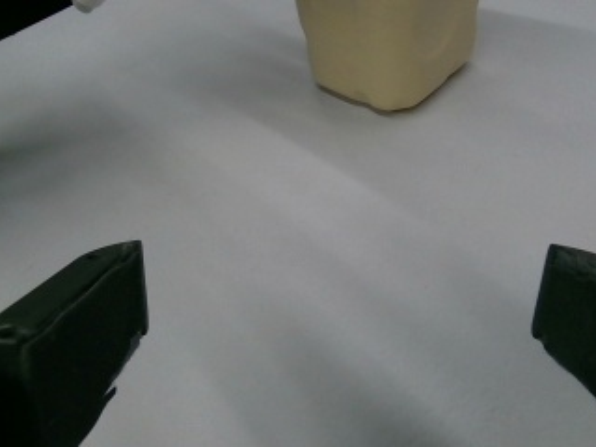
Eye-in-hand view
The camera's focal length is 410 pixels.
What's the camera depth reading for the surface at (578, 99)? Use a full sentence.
From where the picture was taken, the surface at (578, 99) is about 8 inches away.
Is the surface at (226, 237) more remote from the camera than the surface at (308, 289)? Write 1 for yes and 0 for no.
1
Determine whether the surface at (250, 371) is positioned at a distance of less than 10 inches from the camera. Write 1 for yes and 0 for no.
1
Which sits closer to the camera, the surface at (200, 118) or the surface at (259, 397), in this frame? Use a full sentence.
Of the two, the surface at (200, 118) and the surface at (259, 397), the one nearest the camera is the surface at (259, 397).
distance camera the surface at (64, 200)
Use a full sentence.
From where the picture was taken, the surface at (64, 200) is about 10 inches away.
